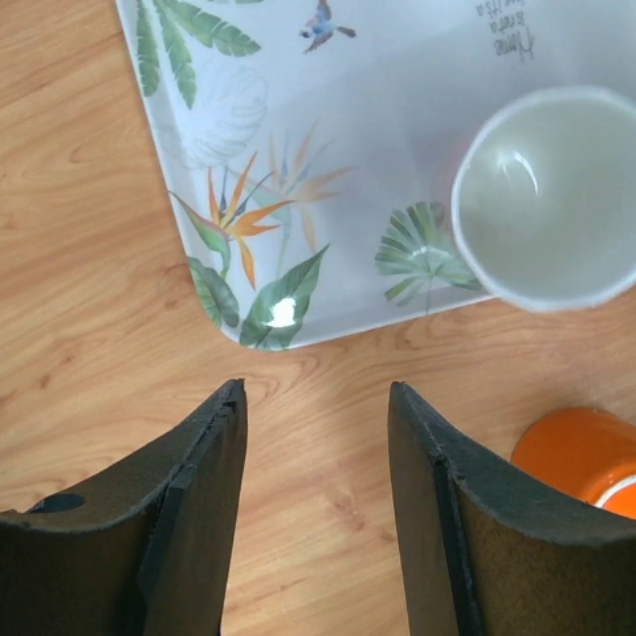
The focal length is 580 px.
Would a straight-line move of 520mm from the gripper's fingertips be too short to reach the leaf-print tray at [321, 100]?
no
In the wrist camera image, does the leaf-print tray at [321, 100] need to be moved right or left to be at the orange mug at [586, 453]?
right
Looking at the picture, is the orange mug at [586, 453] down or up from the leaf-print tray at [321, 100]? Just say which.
down
